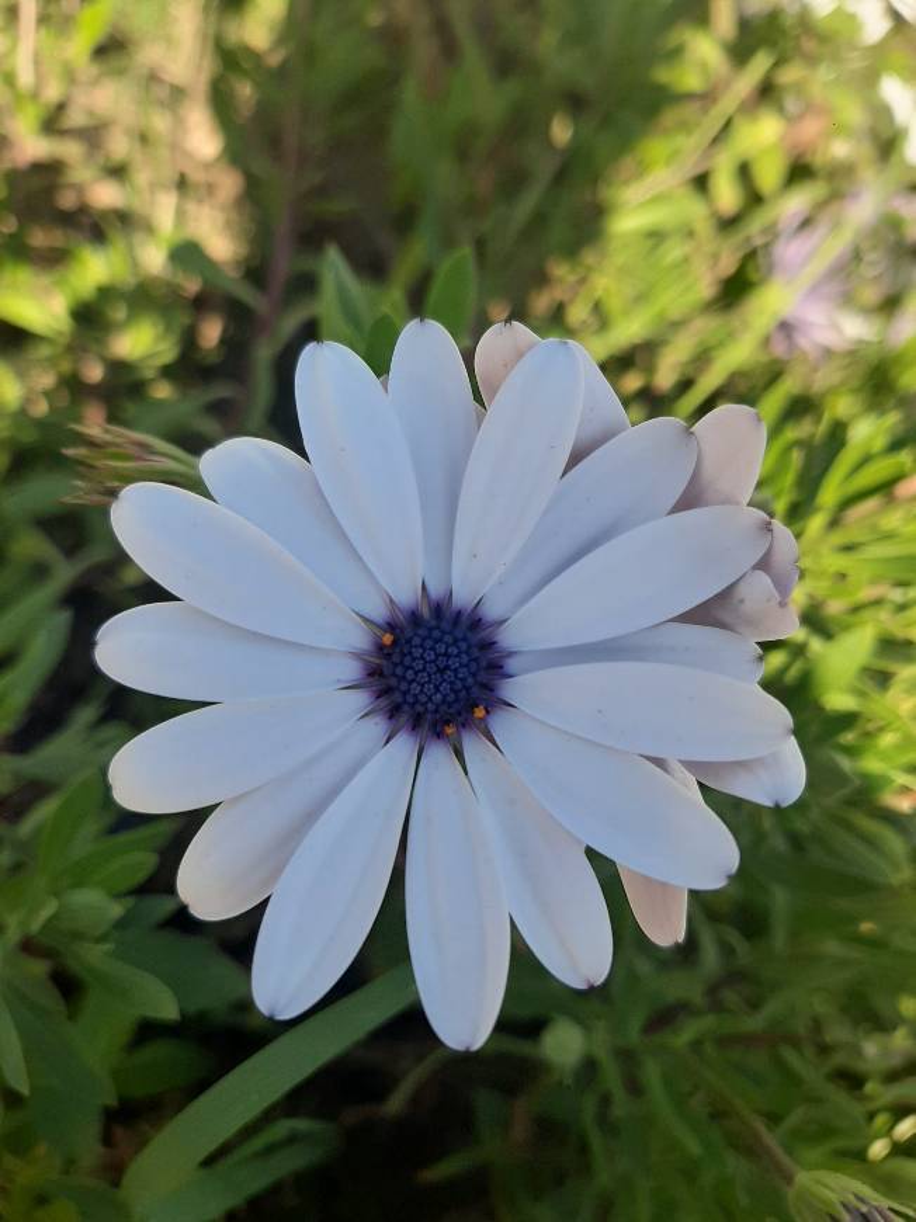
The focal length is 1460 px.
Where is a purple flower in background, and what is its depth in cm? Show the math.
Position in the image: (818, 299)
Opposite edges: (797, 211), (823, 356)
Span in the image = √((823 - 797)² + (356 - 211)²) = 147 px
Real span ≈ 2.7 cm
Depth = focal length × real span / span in the image = 1460 × 2.7 / 147 = 26.8 cm
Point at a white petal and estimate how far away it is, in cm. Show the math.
Position in the image: (453, 903)
Opposite edges: (439, 743), (469, 1049)
Span in the image = √((469 - 439)² + (1049 - 743)²) = 307 px
Real span ≈ 2.8 cm
Depth = focal length × real span / span in the image = 1460 × 2.8 / 307 = 13.3 cm
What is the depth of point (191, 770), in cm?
13.1
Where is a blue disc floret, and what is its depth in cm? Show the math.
Position in the image: (436, 669)
Opposite edges: (375, 697), (496, 642)
Span in the image = √((496 - 375)² + (697 - 642)²) = 133 px
Real span ≈ 1.3 cm
Depth = focal length × real span / span in the image = 1460 × 1.3 / 133 = 14.3 cm
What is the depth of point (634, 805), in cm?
13.2
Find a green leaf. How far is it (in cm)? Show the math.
Position in the image: (262, 1086)
Opposite edges: (124, 1190), (410, 974)
Span in the image = √((410 - 124)² + (1190 - 974)²) = 358 px
Real span ≈ 3.6 cm
Depth = focal length × real span / span in the image = 1460 × 3.6 / 358 = 14.7 cm
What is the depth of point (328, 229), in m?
0.292
